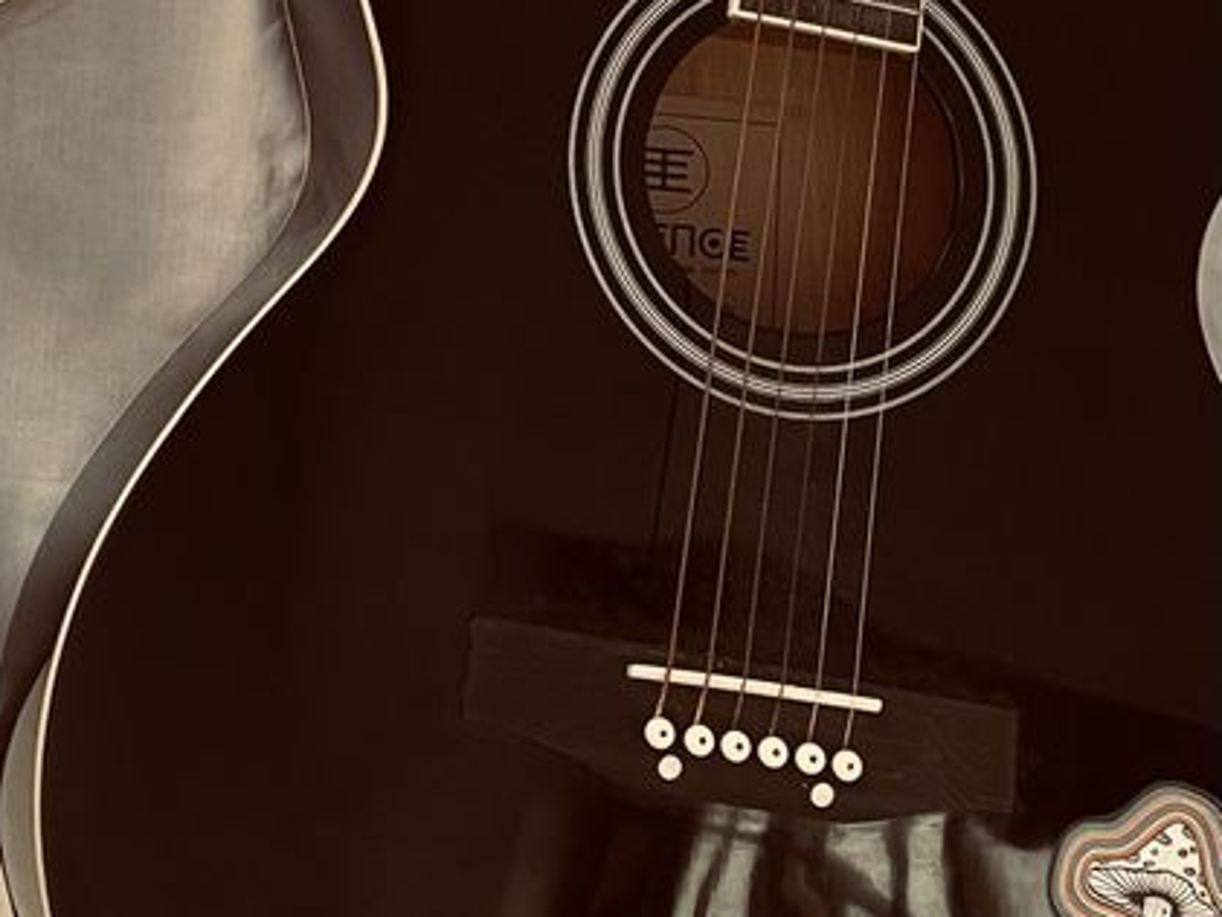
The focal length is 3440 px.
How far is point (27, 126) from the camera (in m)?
1.064
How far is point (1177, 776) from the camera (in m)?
0.976
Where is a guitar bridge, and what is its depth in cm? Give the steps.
Location: (738, 729)
Endpoints: (468, 680), (1011, 779)
Apparent size = sqrt((1011 - 468)**2 + (779 - 680)**2) = 552 px
True size ~ 15.4 cm
Distance from the camera = focal length * true size / apparent size = 3440 * 15.4 / 552 = 96.0 cm
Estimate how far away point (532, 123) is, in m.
0.980
